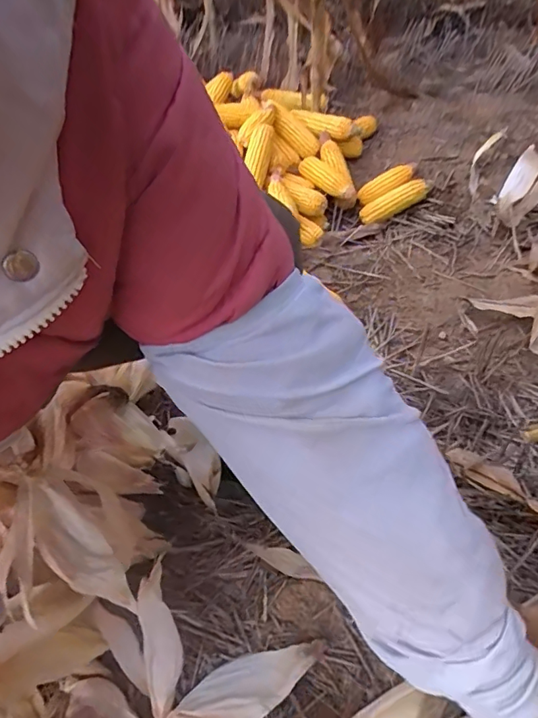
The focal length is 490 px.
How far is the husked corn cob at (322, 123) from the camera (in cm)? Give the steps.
Edge pixels: (292, 113), (353, 123)
True span: about 14.9 cm
Span in pixels = sqrt((353 - 292)^2 + (123 - 113)^2) = 62 px
Depth = focal length * true span / span in pixels = 490 * 14.9 / 62 = 117.8 cm
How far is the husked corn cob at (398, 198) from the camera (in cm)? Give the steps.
Edge pixels: (360, 220), (427, 184)
True span: about 17.3 cm
Span in pixels = sqrt((427 - 360)^2 + (220 - 184)^2) = 76 px
Depth = focal length * true span / span in pixels = 490 * 17.3 / 76 = 111.5 cm
